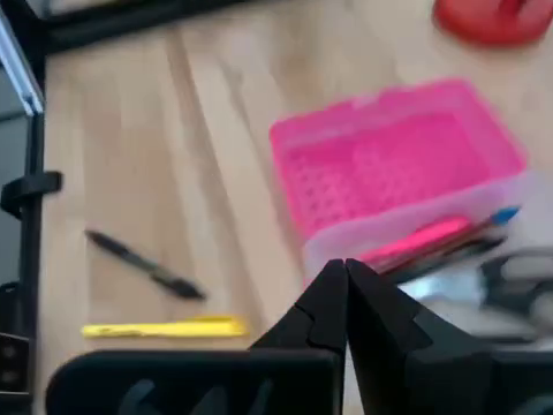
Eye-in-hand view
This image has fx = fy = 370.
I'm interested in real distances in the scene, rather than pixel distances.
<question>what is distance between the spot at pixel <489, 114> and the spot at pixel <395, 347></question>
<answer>392 millimetres</answer>
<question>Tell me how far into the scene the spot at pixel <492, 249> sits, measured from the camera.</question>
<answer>298 millimetres</answer>
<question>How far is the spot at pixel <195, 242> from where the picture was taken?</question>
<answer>336 millimetres</answer>
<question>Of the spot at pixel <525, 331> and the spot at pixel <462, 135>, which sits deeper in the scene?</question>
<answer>the spot at pixel <462, 135></answer>
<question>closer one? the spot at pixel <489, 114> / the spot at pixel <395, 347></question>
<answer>the spot at pixel <395, 347></answer>
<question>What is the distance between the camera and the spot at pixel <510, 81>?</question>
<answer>402 millimetres</answer>
